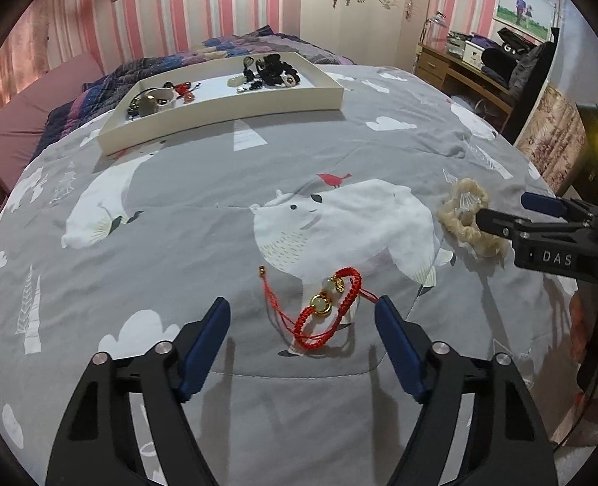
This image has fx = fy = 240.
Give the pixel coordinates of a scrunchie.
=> 468,214
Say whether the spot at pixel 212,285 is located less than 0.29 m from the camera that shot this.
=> Yes.
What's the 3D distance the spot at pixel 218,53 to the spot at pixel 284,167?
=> About 1.661 m.
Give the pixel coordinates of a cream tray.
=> 224,109
